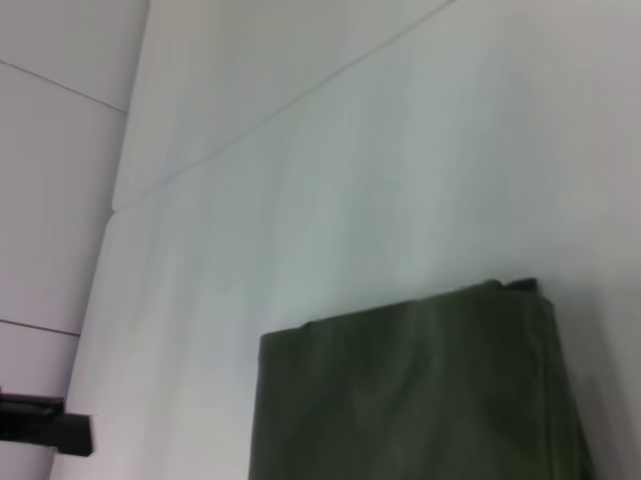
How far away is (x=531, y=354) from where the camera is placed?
0.321 meters

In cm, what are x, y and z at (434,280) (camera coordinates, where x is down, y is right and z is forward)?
(2.6, 7.4, 41.5)

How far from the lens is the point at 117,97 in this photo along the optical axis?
1.110 meters

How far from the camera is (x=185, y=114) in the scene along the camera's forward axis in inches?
34.42

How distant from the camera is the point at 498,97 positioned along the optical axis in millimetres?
416

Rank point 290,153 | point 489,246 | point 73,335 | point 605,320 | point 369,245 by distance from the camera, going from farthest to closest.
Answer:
point 73,335
point 290,153
point 369,245
point 489,246
point 605,320

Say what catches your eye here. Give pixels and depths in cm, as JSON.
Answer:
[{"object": "shirt", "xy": [412, 390], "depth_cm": 38.2}]

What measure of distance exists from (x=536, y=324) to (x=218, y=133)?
534 millimetres

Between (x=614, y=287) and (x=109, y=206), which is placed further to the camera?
(x=109, y=206)

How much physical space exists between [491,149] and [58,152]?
0.838 meters

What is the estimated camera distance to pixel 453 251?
0.409 meters

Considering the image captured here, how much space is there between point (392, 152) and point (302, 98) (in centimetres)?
17.3

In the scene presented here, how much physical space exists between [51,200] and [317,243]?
652mm

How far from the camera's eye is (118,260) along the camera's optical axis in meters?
0.929

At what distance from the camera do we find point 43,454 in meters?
0.936

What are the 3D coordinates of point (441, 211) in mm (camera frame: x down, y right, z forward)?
(-21, 81, 427)

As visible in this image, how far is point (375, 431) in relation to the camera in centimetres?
39.8

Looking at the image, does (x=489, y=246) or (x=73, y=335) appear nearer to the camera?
(x=489, y=246)
